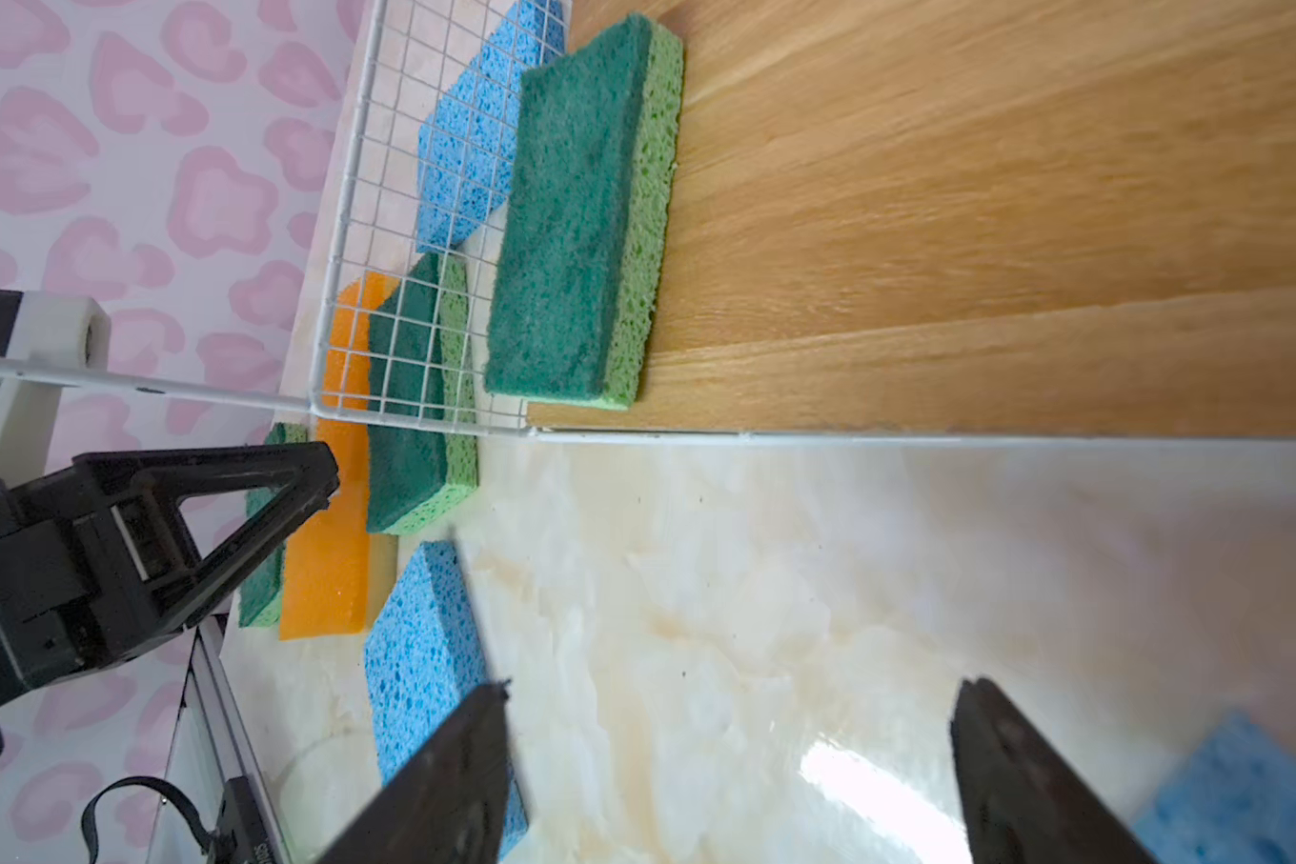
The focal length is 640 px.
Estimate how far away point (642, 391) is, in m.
0.201
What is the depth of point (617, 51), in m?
0.205
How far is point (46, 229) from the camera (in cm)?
49.7
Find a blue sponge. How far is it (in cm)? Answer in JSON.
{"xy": [468, 138], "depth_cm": 29.3}
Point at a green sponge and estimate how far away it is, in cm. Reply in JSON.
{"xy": [601, 106], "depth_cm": 20.7}
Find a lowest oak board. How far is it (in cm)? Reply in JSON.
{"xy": [1166, 102], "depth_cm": 11.5}
